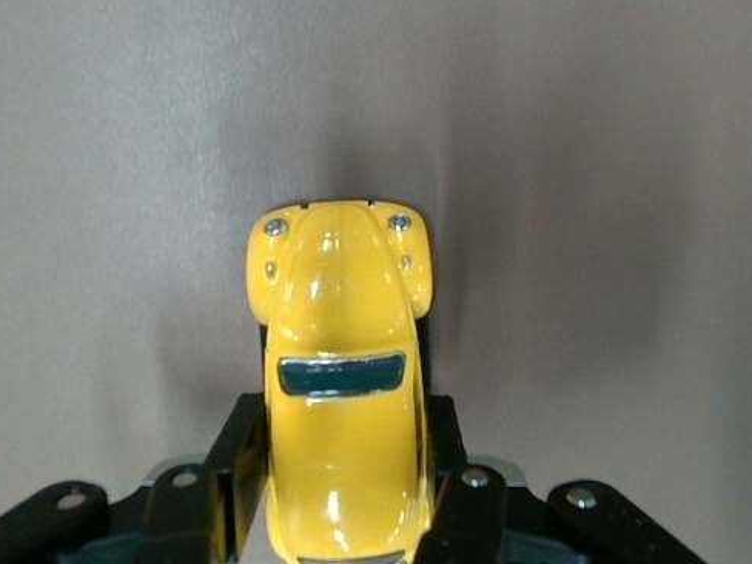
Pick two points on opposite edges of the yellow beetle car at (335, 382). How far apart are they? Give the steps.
Real size ≈ 3.7 cm
Endpoints: (265, 382), (421, 382)
Apparent size = 421 - 265 = 156 px
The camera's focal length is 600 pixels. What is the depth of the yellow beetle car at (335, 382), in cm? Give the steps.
Depth = focal length × real size / apparent size = 600 × 3.7 / 156 = 14.2 cm
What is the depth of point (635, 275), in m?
0.175
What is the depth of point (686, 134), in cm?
17.1
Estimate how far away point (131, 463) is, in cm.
17.1
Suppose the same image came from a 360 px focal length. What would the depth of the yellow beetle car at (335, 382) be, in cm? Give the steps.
Depth = focal length × real size / apparent size = 360 × 3.7 / 156 = 8.5 cm
